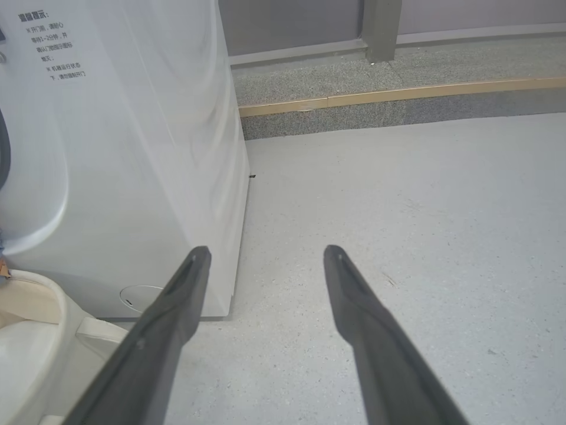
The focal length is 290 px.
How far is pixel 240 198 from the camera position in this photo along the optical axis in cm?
64.1

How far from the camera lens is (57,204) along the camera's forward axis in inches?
12.73

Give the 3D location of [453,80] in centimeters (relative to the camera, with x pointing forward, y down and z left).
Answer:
(89.0, -39.8, -51.4)

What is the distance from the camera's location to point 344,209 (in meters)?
0.71

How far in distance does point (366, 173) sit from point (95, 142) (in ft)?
2.21

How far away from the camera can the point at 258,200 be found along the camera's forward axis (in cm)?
74.4

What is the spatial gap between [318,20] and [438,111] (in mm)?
515

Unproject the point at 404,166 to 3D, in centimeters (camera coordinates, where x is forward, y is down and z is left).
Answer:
(80.8, -12.4, -32.8)

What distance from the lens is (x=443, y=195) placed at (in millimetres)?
717

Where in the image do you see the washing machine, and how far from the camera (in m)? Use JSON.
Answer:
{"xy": [140, 148], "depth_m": 0.260}

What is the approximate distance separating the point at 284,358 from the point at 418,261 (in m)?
0.32

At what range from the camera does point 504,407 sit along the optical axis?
0.40m

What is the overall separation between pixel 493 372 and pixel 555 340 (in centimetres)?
12.4

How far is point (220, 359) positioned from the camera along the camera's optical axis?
0.47m

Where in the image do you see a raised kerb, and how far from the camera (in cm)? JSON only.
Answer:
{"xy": [423, 88], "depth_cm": 87.7}

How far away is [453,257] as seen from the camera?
59.1 cm

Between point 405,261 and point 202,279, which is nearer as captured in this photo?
point 202,279

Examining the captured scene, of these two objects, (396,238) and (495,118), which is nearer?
(396,238)
